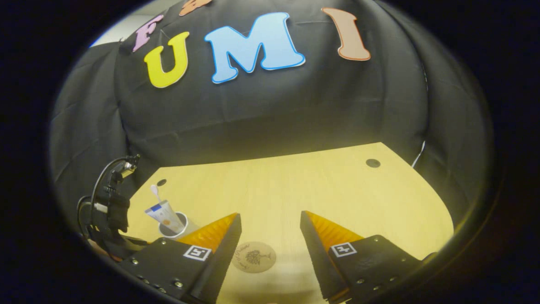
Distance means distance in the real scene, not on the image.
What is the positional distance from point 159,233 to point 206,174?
327 mm

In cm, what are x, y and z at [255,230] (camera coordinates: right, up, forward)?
(-3.3, -20.3, 29.0)

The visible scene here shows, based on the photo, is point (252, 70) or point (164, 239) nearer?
point (164, 239)

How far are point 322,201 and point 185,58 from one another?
2.617 feet

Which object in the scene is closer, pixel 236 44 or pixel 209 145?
pixel 236 44

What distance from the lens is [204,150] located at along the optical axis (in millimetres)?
633

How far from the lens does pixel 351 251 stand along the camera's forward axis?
0.060 m

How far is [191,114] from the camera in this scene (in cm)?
55.7

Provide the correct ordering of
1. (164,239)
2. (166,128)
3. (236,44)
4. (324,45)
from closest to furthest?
1. (164,239)
2. (324,45)
3. (236,44)
4. (166,128)

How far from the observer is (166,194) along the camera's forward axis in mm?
438

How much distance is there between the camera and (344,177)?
394 millimetres

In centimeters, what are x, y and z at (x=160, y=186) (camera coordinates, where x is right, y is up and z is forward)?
(-46.7, -16.8, 48.2)

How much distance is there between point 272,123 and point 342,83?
0.993ft

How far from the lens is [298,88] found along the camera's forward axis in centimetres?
44.7

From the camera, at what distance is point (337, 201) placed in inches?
12.77

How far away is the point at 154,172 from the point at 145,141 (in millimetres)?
244

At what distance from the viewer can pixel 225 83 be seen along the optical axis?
489 mm

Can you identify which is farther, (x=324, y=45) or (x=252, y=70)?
(x=252, y=70)

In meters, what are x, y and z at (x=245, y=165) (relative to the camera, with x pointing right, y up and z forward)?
(-0.098, -0.059, 0.570)

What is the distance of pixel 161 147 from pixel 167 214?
638 millimetres

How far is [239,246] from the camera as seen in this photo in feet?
0.820

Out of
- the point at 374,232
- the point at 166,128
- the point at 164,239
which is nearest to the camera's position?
the point at 164,239

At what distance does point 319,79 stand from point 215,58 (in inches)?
16.03
